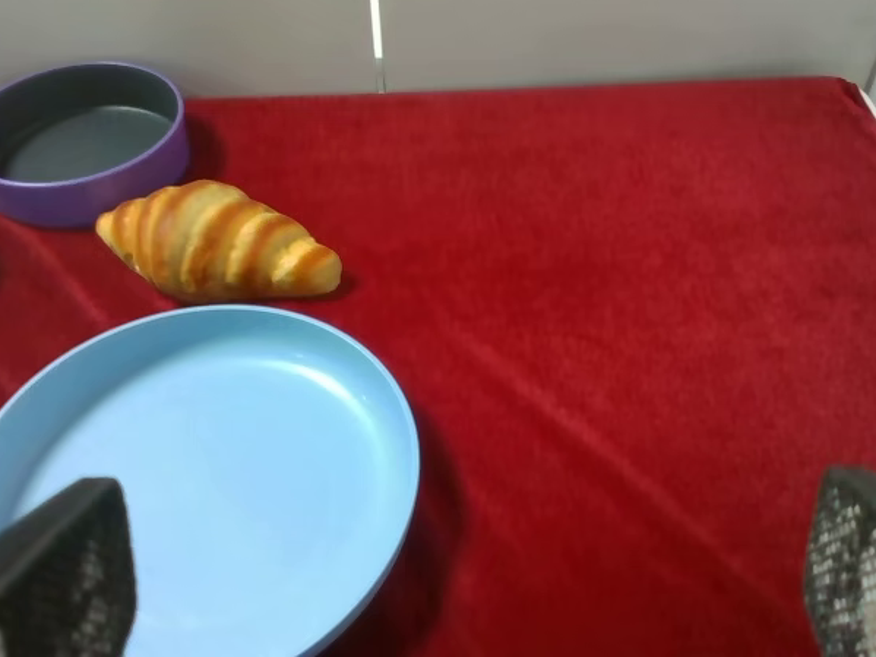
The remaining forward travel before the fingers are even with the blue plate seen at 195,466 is 26.8cm.
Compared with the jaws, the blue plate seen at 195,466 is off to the left.
